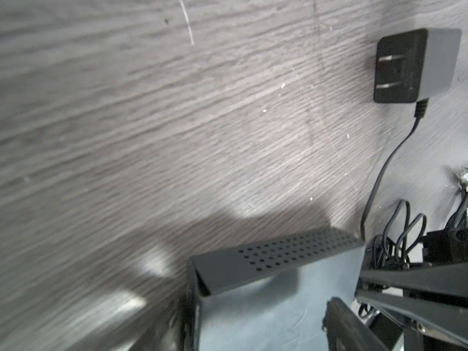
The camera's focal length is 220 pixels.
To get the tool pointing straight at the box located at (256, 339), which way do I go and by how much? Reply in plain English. You point straight at the box located at (256, 339) after moving 0.2 centimetres to the right and 0.8 centimetres down.
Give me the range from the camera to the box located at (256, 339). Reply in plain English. The camera depth at the box located at (256, 339) is 9.3 centimetres.
